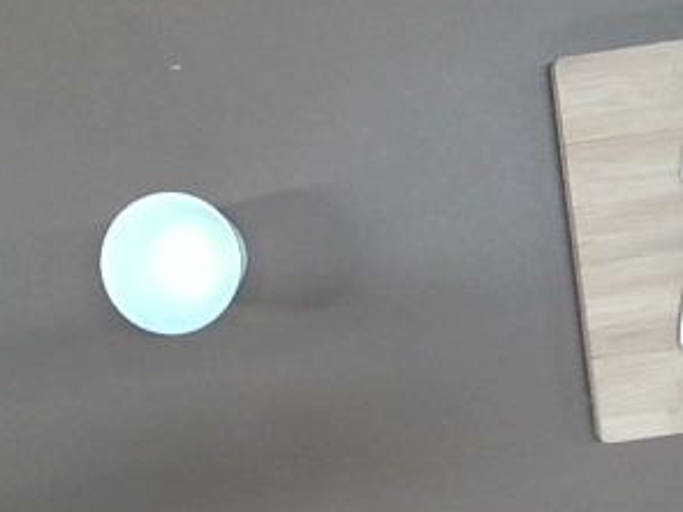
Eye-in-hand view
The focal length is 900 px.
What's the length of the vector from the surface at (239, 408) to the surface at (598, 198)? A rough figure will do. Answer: Around 10 inches.
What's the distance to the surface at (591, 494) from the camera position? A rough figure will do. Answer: Around 22 inches.
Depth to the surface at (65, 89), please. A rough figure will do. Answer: Around 23 inches.
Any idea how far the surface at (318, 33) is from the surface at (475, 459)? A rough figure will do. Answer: Around 11 inches.
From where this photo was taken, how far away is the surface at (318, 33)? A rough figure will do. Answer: Around 22 inches.
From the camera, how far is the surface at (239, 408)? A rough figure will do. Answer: Around 23 inches.
